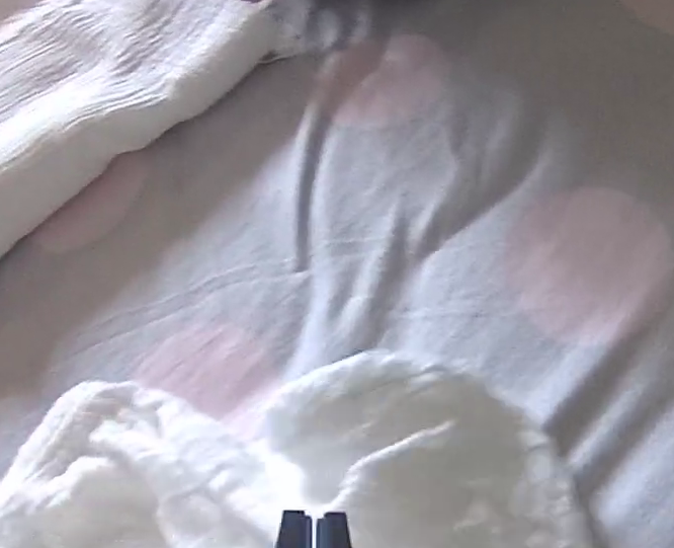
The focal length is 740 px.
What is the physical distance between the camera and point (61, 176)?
36.2cm

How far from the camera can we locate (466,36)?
1.260ft

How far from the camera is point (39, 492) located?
0.904 feet

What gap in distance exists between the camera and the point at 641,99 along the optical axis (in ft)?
1.09

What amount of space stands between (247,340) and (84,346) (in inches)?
3.16

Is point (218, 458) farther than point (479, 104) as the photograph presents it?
No

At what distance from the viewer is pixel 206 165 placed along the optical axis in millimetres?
374

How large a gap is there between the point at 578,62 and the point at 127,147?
23.0 centimetres

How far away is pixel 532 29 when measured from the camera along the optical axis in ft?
1.23

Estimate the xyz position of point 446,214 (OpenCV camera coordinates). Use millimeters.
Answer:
(46, -26, 320)

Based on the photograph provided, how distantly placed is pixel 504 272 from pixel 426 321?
37mm

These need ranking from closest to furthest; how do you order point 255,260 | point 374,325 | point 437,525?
point 437,525 < point 374,325 < point 255,260

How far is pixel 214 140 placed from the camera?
15.07 inches

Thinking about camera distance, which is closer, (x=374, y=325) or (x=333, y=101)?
(x=374, y=325)

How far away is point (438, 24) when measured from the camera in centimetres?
39.5

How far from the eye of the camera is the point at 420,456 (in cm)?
19.2

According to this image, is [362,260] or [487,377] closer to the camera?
[487,377]

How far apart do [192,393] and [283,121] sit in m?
0.15

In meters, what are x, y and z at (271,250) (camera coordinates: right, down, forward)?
(-0.029, -0.010, 0.334)

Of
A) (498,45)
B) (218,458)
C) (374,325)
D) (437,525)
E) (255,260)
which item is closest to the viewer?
(437,525)

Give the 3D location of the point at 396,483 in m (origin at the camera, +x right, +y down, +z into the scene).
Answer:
(0.015, 0.053, 0.189)

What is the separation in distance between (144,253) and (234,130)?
82 millimetres

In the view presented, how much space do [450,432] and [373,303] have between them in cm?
11.0
